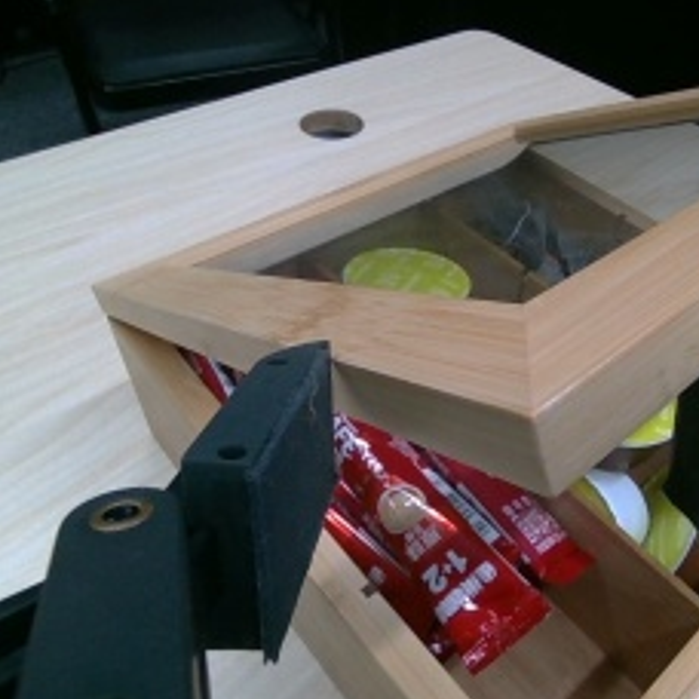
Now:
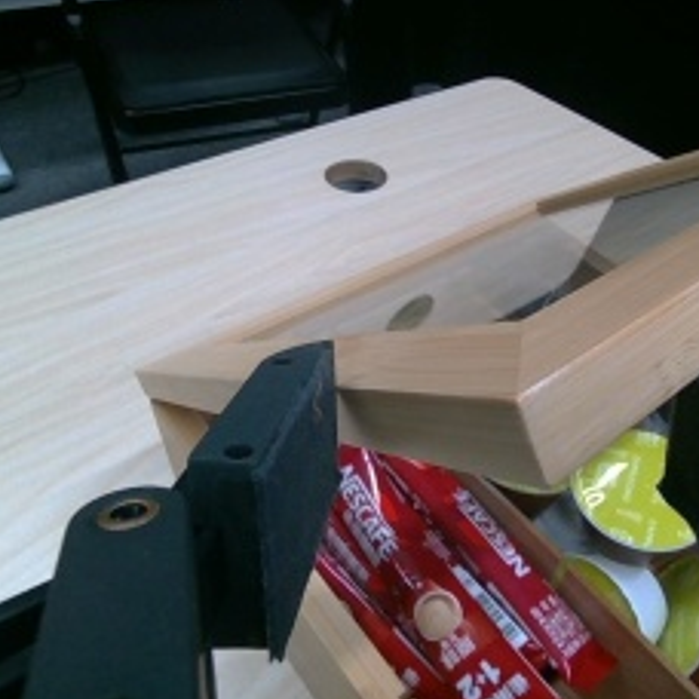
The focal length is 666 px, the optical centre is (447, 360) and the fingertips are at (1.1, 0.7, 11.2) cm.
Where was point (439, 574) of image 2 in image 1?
[405, 471]
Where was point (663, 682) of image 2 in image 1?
[645, 578]
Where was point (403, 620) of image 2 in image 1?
[368, 520]
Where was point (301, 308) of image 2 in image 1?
[272, 227]
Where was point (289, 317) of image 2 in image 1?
[259, 236]
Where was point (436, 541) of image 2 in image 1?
[404, 443]
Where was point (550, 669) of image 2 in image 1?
[522, 564]
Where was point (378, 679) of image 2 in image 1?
[340, 572]
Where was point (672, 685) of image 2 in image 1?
[655, 580]
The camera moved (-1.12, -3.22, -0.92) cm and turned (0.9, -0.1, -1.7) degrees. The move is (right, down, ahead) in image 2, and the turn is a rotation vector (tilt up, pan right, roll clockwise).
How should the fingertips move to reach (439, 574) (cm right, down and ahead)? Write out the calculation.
In image 1: (405, 471)
Lens distortion: small
Corrected for the turn = (405, 471) rotated by (-0.9, 0.1, 1.7) degrees = (403, 480)
Disparity in y = 480 − 574 = -94 px
Pixels from centre = 480 − 360 = 120 px
Depth = (focal length × move down − pixels from centre × move ahead) ÷ disparity = (666 × (-3.22) − 120 × (-0.92)) ÷ (-94) = (-2144.52 − (-110.4)) ÷ (-94) = -2034.12 ÷ (-94) = 21.6 cm
Right of the camera = (x − centre x) × depth ÷ focal length = (439 − 447) × 21.6 ÷ 666 = -0.3 cm
Down from the camera = (y − centre y) × depth ÷ focal length = (574 − 360) × 21.6 ÷ 666 = 6.9 cm
Offset = (right, down, depth) − fingertips = (-0.3, 6.9, 21.6) − (1.1, 0.7, 11.2) = (-1.4, 6.2, 10.4) cm
Is that point where the fingertips would close? no
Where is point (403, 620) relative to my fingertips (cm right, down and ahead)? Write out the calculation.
In image 1: (368, 520)
Lens distortion: small
Corrected for the turn = (368, 520) rotated by (-0.9, 0.1, 1.7) degrees = (364, 529)
Disparity in y = 529 − 620 = -91 px
Pixels from centre = 529 − 360 = 169 px
Depth = (focal length × move down − pixels from centre × move ahead) ÷ disparity = (666 × (-3.22) − 169 × (-0.92)) ÷ (-91) = (-2144.52 − (-155.48)) ÷ (-91) = -1989.04 ÷ (-91) = 21.9 cm
Right of the camera = (x − centre x) × depth ÷ focal length = (403 − 447) × 21.9 ÷ 666 = -1.4 cm
Down from the camera = (y − centre y) × depth ÷ focal length = (620 − 360) × 21.9 ÷ 666 = 8.5 cm
Offset = (right, down, depth) − fingertips = (-1.4, 8.5, 21.9) − (1.1, 0.7, 11.2) = (-2.5, 7.8, 10.7) cm
Is that point where the fingertips would close? no
